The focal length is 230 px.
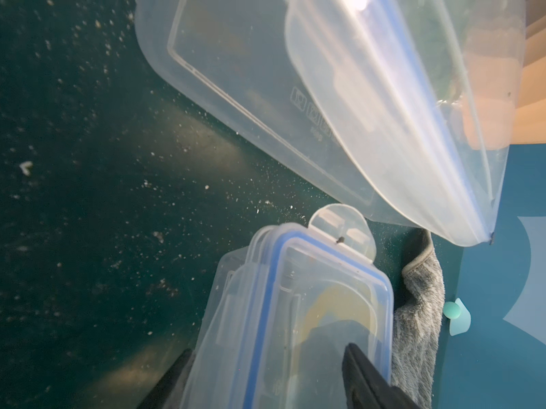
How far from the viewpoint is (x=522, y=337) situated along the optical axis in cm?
43.5

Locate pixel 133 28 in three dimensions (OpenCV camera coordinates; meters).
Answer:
(-0.052, -0.061, 0.090)

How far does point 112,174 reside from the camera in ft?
0.283

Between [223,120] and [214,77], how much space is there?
1.8cm

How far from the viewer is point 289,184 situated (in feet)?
0.480

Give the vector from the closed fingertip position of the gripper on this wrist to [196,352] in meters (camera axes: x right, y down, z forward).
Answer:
(-0.036, 0.011, 0.016)

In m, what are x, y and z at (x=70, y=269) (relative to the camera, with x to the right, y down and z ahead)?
(-0.072, 0.022, 0.079)

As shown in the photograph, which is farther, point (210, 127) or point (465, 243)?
point (465, 243)

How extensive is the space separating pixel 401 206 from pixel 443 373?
597mm

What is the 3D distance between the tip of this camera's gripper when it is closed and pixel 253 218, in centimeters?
6.3

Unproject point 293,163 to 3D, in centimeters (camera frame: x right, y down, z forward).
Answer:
(1.3, -2.3, 14.6)

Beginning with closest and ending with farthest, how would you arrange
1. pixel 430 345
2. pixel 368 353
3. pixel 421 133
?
pixel 421 133 → pixel 368 353 → pixel 430 345

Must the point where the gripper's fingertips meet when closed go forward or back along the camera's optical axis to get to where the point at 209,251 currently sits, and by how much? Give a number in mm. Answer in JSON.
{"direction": "forward", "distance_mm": 22}

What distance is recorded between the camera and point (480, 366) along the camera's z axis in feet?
1.488

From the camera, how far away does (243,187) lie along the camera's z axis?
124 mm

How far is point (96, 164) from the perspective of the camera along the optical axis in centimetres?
8.3

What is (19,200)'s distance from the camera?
0.071 meters

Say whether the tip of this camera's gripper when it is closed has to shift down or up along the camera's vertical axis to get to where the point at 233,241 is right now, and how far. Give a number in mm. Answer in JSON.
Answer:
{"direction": "up", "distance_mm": 39}

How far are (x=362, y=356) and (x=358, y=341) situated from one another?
1.8 centimetres

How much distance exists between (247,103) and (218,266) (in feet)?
0.263

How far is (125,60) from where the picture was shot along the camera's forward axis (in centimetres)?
8.8

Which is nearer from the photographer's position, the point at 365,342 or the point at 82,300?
the point at 82,300

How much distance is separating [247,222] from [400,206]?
0.249 feet

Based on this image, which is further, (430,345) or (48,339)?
(430,345)

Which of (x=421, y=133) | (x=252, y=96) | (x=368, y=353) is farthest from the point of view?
(x=252, y=96)

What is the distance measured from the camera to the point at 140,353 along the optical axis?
0.308ft

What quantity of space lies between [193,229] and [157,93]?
0.183 ft
